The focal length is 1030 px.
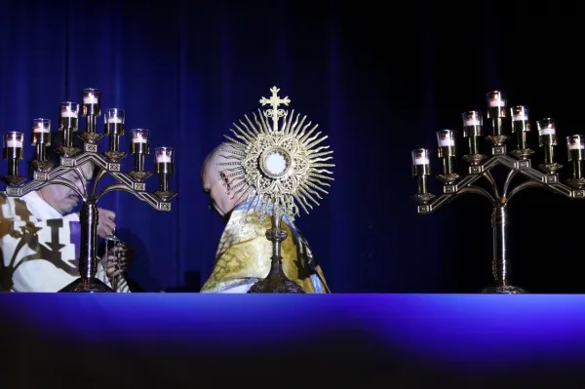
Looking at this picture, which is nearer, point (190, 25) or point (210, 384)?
point (210, 384)

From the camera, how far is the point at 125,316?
1.59 metres

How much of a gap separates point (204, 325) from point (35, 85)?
2.76m

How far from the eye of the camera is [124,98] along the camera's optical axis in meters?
4.18

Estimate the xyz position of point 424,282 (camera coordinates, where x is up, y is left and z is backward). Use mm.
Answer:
(-376, -567, -4414)

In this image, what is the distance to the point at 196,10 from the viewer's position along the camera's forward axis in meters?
4.27

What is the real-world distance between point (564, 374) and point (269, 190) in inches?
58.9

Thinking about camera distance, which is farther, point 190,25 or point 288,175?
point 190,25

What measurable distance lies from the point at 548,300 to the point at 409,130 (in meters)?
2.87

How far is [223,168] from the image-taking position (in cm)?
344

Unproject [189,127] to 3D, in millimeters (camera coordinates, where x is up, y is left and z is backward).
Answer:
(278, 424, -4246)

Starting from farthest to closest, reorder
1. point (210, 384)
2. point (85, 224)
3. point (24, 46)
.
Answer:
point (24, 46)
point (85, 224)
point (210, 384)

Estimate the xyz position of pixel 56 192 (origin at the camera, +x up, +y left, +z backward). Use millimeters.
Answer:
(7, 877, -3818)

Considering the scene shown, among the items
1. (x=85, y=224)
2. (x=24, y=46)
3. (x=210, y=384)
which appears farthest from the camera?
(x=24, y=46)

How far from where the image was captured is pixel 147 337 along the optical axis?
156 centimetres

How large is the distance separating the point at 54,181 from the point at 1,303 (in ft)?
4.67

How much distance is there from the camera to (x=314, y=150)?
2.91m

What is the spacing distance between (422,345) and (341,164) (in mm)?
2848

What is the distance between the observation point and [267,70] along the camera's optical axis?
4328 mm

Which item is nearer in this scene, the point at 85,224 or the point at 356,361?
the point at 356,361

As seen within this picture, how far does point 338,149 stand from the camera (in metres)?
4.37

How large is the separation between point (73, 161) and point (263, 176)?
55cm

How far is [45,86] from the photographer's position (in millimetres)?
4113
